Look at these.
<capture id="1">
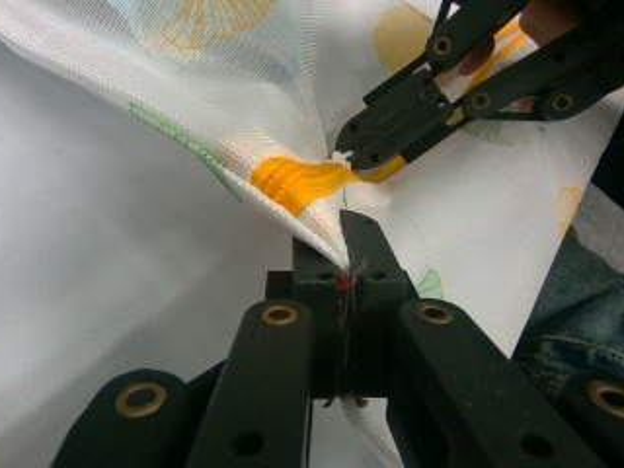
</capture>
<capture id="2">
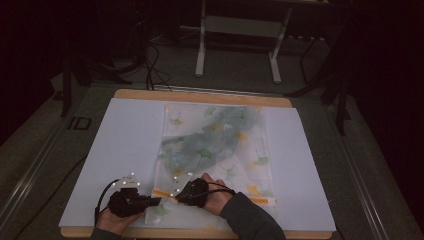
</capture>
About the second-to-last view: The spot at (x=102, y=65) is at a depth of 101 millimeters.
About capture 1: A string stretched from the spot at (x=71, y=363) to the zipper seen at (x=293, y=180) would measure 69 millimeters.
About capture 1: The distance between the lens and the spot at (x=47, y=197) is 113 millimeters.
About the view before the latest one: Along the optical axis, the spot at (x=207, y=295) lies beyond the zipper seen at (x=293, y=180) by 22 millimeters.
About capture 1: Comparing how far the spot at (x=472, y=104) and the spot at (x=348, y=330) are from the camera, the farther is the spot at (x=472, y=104).
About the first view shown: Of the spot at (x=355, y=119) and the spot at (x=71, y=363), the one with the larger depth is the spot at (x=355, y=119).
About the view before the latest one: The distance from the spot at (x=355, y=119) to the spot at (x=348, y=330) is 88 millimeters.
